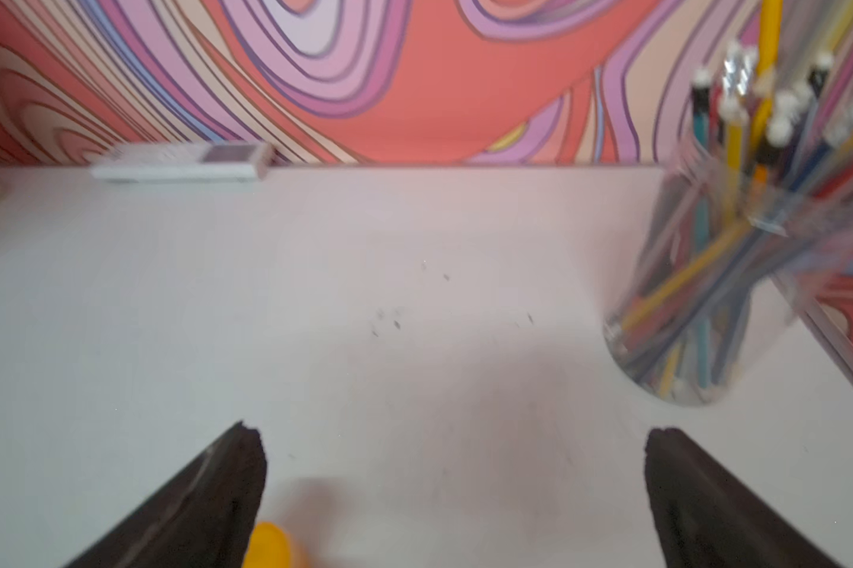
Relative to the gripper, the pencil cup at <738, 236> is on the right.
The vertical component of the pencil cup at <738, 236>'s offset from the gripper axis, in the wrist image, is 0.7 cm up.
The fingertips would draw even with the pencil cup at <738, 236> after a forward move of 9.0 cm.
